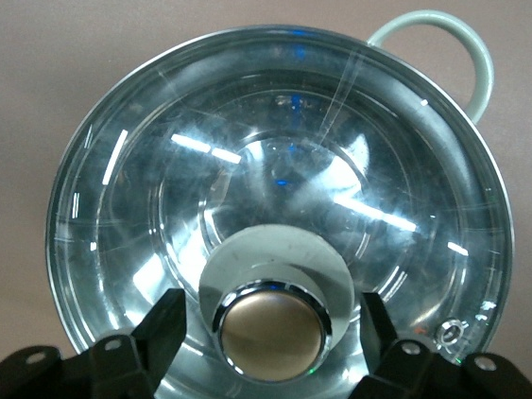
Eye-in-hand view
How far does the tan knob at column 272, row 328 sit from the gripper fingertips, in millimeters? 38 mm
